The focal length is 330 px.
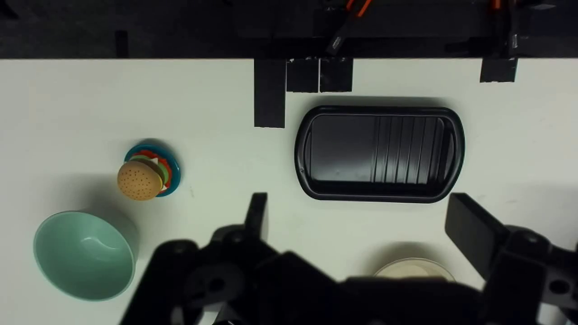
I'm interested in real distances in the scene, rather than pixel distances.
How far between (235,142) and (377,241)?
306 millimetres

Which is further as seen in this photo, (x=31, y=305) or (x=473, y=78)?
(x=31, y=305)

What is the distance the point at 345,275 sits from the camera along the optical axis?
24.36 inches

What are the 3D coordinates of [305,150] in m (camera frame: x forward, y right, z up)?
(0.538, 0.025, 0.023)

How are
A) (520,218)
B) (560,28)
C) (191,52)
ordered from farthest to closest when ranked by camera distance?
(191,52)
(520,218)
(560,28)

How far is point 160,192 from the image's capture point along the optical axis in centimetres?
56.4

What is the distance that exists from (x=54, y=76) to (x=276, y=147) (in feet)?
1.233

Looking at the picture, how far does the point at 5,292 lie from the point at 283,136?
0.666 meters

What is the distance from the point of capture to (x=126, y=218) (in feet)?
1.947

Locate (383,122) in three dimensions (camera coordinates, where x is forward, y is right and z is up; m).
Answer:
(0.521, 0.146, 0.065)

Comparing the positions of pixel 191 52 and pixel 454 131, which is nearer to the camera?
pixel 454 131

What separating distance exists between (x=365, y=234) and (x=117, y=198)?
0.449 m

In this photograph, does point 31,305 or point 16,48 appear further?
point 16,48

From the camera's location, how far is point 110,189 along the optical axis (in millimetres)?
593

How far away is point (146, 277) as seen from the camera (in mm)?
95

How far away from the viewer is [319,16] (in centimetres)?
48.7

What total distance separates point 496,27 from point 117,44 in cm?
128.9

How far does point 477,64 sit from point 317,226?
361 mm

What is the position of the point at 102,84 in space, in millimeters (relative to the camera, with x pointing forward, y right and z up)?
(535, -303, 129)

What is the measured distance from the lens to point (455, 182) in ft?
1.804

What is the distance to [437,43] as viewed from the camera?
1.619 ft

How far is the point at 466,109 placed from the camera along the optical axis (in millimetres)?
513

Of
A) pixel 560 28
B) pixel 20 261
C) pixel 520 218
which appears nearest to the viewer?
pixel 560 28
